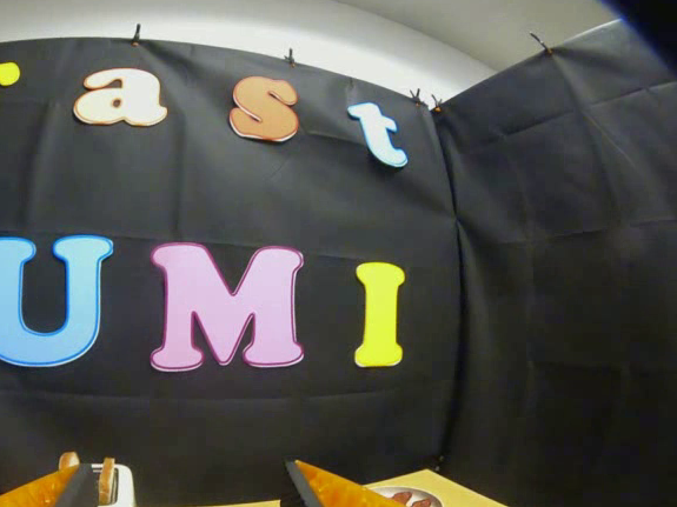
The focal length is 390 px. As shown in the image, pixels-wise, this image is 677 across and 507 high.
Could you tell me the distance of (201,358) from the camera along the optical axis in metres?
0.71

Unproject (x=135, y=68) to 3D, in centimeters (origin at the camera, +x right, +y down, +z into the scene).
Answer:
(-48.3, -61.4, 84.9)

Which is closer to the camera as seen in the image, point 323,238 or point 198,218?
point 198,218

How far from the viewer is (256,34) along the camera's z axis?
1202 mm

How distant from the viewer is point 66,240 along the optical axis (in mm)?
620

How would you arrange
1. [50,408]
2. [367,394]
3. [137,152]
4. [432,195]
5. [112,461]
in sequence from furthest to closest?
[432,195], [367,394], [137,152], [50,408], [112,461]

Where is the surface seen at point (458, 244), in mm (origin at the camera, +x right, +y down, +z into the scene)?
(423, -49, 1304)

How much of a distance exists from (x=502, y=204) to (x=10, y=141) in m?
1.41

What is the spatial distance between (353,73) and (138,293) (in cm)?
125.9

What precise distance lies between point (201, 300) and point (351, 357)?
15.99 inches

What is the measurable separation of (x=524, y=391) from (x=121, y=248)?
46.07 inches

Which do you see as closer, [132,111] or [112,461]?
[112,461]

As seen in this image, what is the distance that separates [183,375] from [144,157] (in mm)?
567

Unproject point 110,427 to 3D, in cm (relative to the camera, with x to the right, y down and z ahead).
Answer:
(-41.4, 38.1, 56.4)

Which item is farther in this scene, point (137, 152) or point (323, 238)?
point (323, 238)

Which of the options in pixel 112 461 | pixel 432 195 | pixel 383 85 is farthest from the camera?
pixel 383 85

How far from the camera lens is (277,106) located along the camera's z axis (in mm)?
1060

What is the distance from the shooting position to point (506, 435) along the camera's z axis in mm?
997

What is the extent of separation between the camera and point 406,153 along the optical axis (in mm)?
1305

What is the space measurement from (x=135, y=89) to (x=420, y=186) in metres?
0.92

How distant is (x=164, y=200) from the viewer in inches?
30.28

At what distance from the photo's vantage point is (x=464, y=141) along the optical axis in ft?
4.62

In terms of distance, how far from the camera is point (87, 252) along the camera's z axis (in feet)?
2.10
